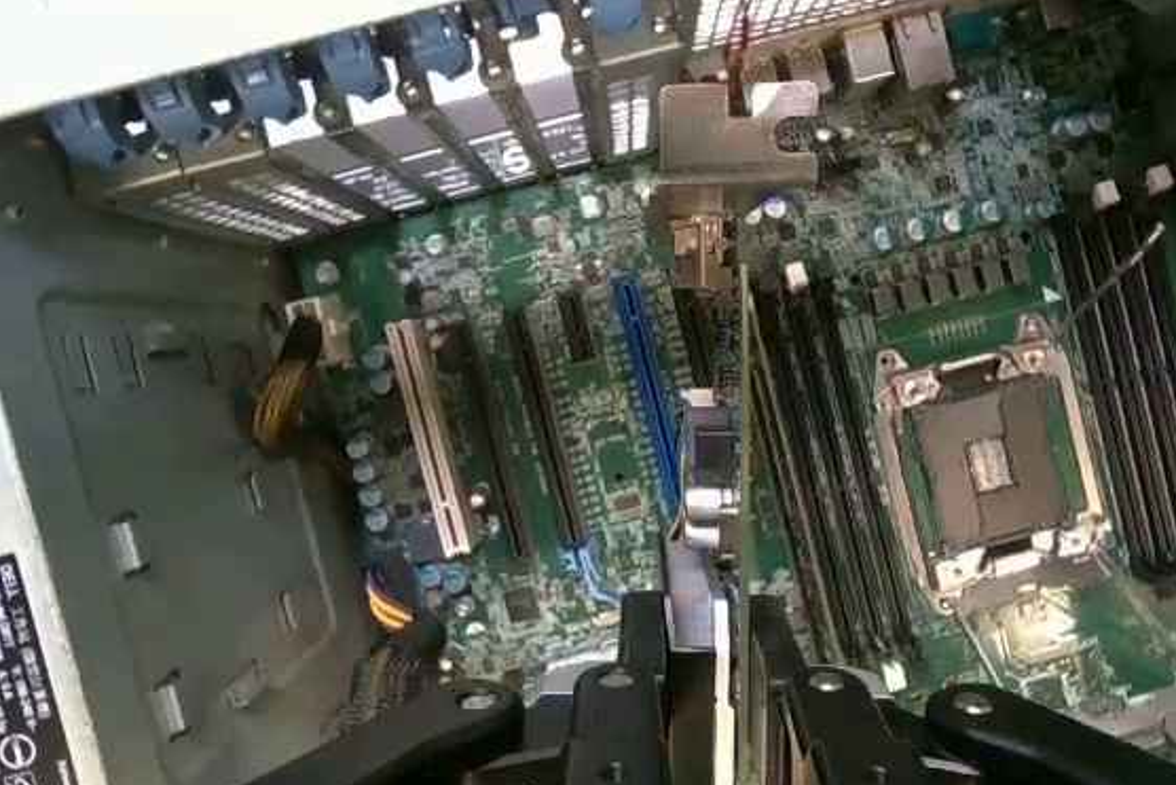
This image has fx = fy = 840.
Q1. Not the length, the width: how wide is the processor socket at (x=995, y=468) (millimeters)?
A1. Somewhere near 76 mm.

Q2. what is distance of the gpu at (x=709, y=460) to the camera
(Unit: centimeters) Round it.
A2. Depth: 15 cm.

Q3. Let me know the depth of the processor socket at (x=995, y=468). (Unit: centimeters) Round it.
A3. Approximately 31 cm.

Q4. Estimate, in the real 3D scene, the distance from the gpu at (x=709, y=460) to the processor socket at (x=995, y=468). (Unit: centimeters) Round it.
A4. 20 cm or so.

